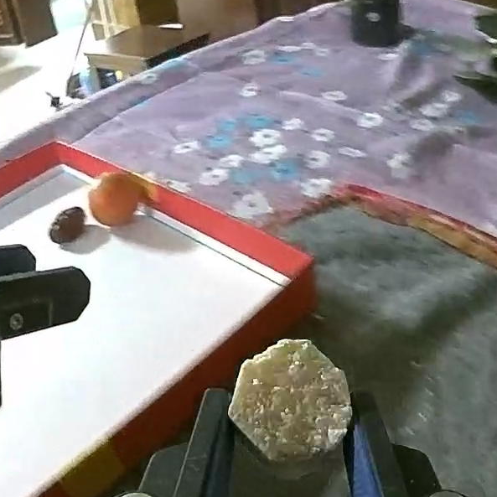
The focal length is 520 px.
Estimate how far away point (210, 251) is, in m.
0.289
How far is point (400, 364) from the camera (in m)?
0.229
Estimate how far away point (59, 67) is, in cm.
268.9
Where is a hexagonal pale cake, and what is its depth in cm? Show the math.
Position in the image: (290, 401)
Opposite edges: (254, 356), (331, 449)
Size in pixels = √((331 − 254)² + (449 − 356)²) = 121 px
Physical size ≈ 2.6 cm
Distance = focal length × physical size / size in pixels = 520 × 2.6 / 121 = 11.2 cm
